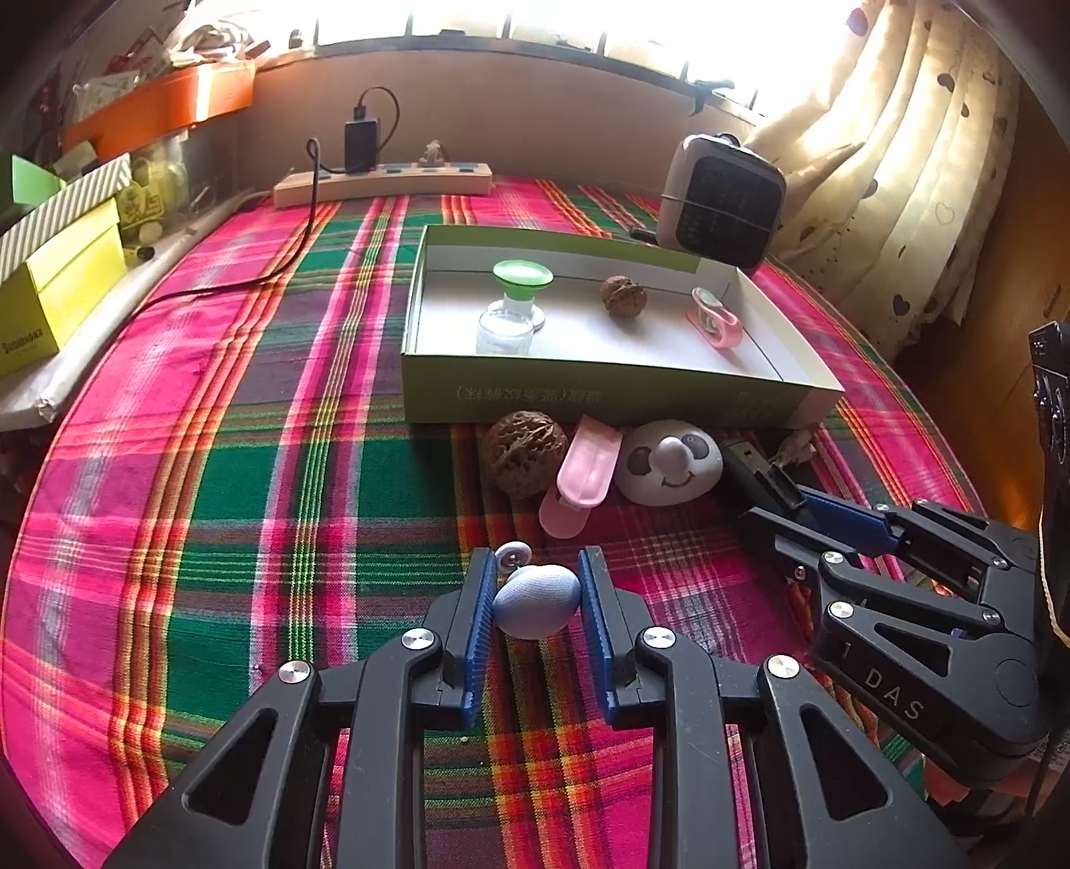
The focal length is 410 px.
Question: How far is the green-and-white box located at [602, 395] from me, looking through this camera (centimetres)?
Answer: around 16.8 cm

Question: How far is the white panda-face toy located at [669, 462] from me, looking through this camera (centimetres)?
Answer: around 15.3 cm

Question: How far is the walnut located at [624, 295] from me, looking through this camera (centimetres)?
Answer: around 23.3 cm

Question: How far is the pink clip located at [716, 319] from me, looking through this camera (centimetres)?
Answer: around 24.3 cm

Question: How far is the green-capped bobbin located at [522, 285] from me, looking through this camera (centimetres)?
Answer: around 19.7 cm

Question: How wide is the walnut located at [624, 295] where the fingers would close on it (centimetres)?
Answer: around 2.9 cm

